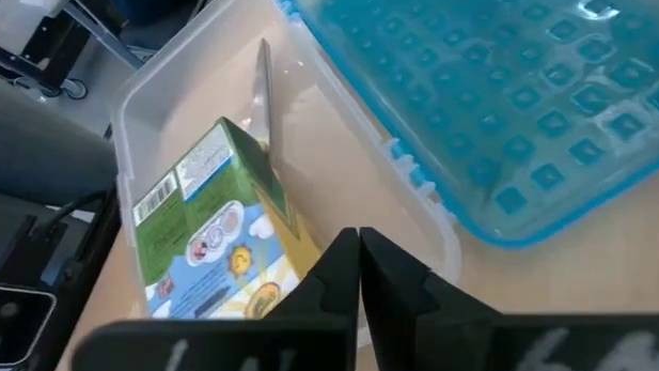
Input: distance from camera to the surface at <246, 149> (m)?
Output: 0.168 m
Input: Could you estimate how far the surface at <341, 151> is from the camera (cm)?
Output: 18.3 cm
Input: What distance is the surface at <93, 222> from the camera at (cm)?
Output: 24.5 cm
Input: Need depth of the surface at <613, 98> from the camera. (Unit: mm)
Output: 135 mm
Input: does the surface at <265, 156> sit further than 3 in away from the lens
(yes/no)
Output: Yes
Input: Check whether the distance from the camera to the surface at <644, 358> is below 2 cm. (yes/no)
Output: No
